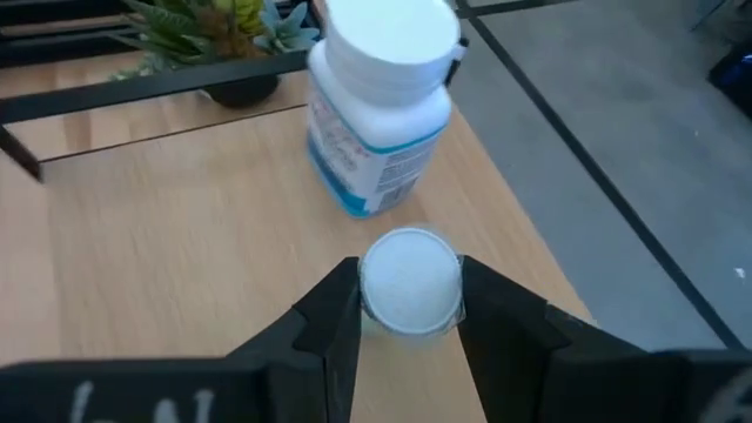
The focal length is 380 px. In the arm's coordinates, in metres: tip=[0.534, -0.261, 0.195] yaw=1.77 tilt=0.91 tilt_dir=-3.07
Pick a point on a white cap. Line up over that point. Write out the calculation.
White cap: at (409, 280)
Going straight down, the gripper lands at: (411, 272)
Offset right in the image ≈ -0.005 m
Offset up in the image ≈ -0.007 m
Image right, in the arm's axes = (cos(yaw), sin(yaw)) = (cos(1.77), sin(1.77)) = (-0.198, 0.980)
Image up, in the arm's axes = (-sin(yaw), cos(yaw)) = (-0.980, -0.198)
Move = offset right * image right + offset up * image up = -0.005 * (-0.198, 0.980) + (-0.007) * (-0.980, -0.198) = (0.008, -0.004) m
Goal = tip + move = (0.534, -0.261) + (0.008, -0.004) = (0.542, -0.265) m
Length of the move = sqrt(0.008^2 + (-0.004)^2) = 0.009 m
Lined up before moving (within 0.02 m)? 0.009 < 0.02, so yes
